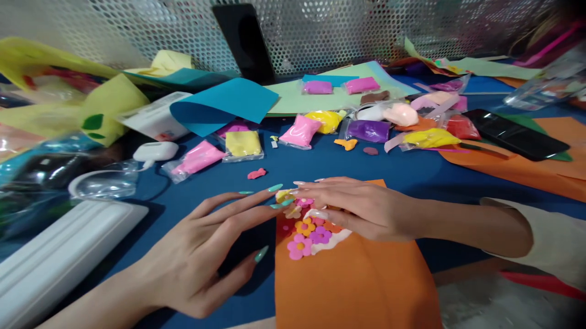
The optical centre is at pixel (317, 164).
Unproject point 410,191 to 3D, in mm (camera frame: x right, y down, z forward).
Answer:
(124, 47, 193)

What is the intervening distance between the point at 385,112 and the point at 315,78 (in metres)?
0.252

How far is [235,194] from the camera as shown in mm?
154

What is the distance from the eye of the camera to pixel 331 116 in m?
0.250

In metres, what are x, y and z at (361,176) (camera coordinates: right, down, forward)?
(0.062, 0.022, 0.206)

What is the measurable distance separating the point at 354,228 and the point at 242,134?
0.819 ft

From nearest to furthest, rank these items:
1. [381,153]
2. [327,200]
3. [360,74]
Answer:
[327,200], [381,153], [360,74]

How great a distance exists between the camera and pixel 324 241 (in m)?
0.158

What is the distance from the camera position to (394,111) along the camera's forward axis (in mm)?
249

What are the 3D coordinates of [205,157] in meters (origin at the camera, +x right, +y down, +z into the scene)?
(-0.175, -0.015, 0.229)

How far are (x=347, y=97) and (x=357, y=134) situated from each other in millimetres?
152

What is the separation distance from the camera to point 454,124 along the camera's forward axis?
254 millimetres

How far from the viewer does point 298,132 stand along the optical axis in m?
0.232

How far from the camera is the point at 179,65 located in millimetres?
316

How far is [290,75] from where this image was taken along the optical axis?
0.414 metres

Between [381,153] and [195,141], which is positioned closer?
[381,153]

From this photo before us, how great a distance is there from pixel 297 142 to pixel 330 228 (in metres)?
0.167

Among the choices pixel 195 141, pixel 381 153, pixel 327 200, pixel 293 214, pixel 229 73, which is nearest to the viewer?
pixel 327 200

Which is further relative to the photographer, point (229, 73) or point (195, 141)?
point (229, 73)

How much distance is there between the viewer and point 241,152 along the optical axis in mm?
232

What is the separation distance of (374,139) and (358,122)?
0.050 m

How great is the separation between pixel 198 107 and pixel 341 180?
261mm

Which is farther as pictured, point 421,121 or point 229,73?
point 229,73
